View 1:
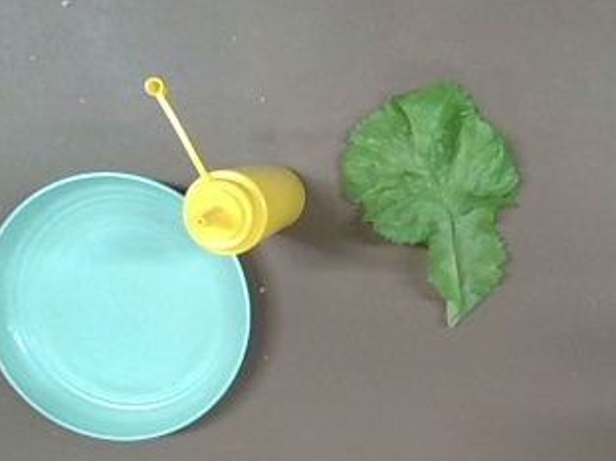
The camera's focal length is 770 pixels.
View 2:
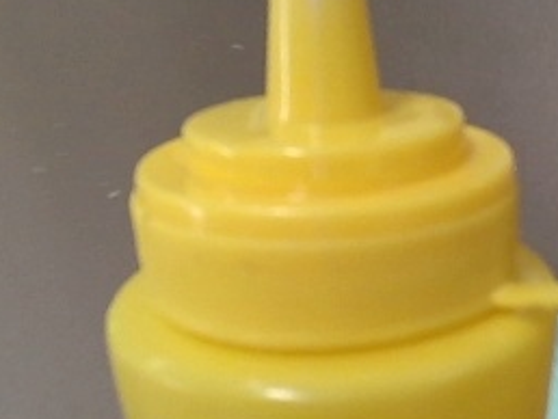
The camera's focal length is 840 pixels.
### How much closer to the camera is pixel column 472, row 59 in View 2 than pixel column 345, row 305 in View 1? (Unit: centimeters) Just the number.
27.5

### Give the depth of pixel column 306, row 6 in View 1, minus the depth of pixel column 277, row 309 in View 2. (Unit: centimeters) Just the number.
47.7

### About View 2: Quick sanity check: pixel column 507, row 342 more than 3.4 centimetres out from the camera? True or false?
True

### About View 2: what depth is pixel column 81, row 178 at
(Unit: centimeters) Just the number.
39.2

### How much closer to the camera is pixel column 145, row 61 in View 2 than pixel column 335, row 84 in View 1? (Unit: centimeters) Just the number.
17.6

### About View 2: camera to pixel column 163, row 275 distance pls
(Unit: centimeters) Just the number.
8.8

